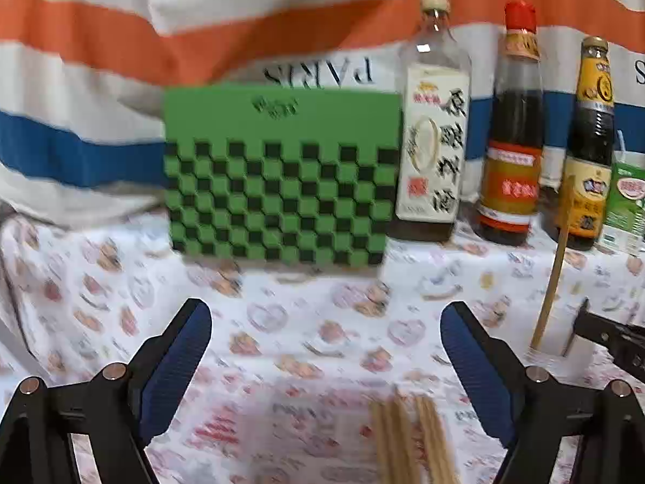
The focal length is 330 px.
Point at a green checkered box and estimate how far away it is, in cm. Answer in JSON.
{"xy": [281, 176], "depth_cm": 23.3}
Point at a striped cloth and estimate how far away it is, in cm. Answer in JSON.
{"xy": [109, 30], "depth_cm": 23.1}
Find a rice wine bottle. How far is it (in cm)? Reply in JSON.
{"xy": [433, 132], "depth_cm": 27.4}
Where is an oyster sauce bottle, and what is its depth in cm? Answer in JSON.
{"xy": [590, 155], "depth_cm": 26.7}
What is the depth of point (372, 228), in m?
0.246
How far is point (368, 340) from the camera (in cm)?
30.1
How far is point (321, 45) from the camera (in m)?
0.333
